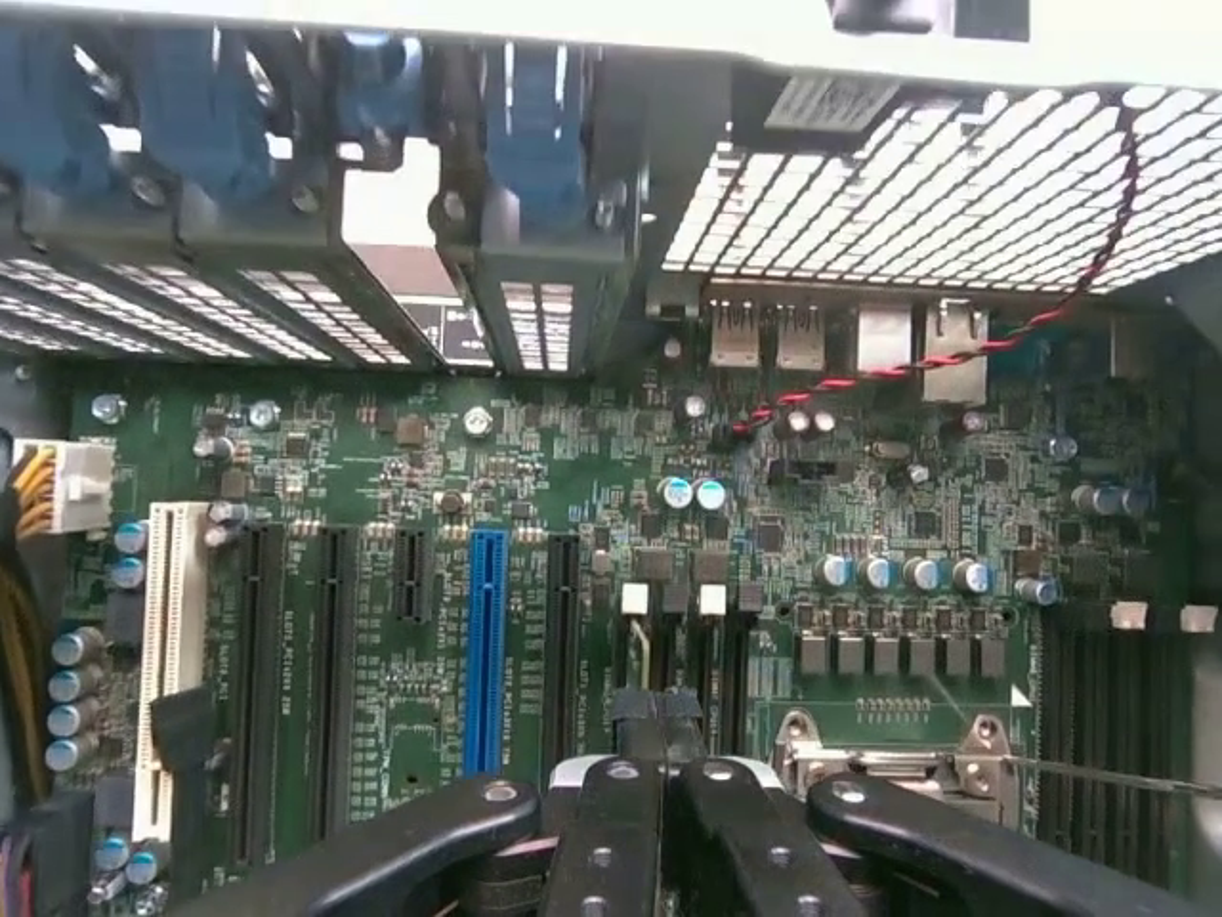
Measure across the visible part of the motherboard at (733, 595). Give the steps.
Actual size ≈ 32.0 cm
Endpoints: (66, 627), (1184, 574)
Size in pixels = sqrt((1184 - 66)^2 + (627 - 574)^2) = 1119 px
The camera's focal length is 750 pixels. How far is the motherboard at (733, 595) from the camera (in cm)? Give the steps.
Distance from the camera = focal length * actual size / size in pixels = 750 * 32.0 / 1119 = 21.4 cm
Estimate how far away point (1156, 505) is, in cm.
22.3
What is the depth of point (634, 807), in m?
0.093
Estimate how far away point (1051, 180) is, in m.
0.121
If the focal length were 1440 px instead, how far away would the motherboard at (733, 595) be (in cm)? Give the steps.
Distance from the camera = focal length * actual size / size in pixels = 1440 * 32.0 / 1119 = 41.2 cm
